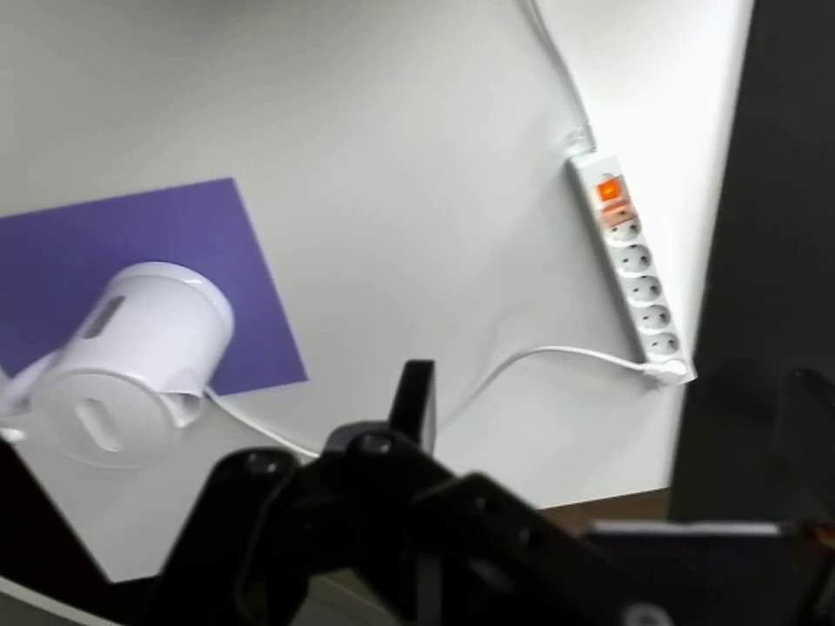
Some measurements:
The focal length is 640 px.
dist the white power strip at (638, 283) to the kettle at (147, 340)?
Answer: They're about 20.1in apart.
